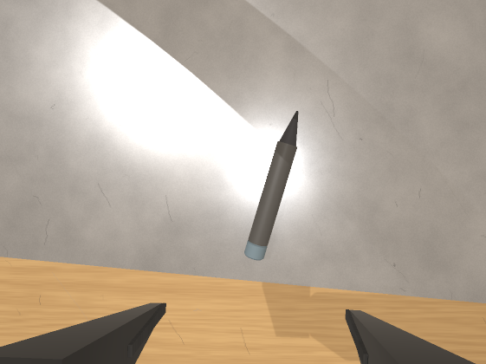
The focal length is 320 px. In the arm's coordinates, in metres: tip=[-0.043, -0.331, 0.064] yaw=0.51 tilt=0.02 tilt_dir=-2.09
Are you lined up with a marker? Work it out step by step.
Marker: at (272, 192)
Going straight down, the gripper lands at: (269, 247)
Offset right in the picture ≈ 0.002 m
Offset up in the picture ≈ 0.039 m
Picture right, in the arm's axes = (cos(yaw), sin(yaw)) = (cos(0.51), sin(0.51)) = (0.873, 0.488)
Picture up, in the arm's axes = (-sin(yaw), cos(yaw)) = (-0.488, 0.873)
Move = offset right * picture right + offset up * picture up = 0.002 * (0.873, 0.488) + 0.039 * (-0.488, 0.873) = (-0.017, 0.035) m
Target = tip + move = (-0.043, -0.331) + (-0.017, 0.035) = (-0.060, -0.296) m
Distance to move = sqrt((-0.017)^2 + 0.035^2) = 0.039 m
Lined up (within 0.02 m)? 0.039 >= 0.02, so no
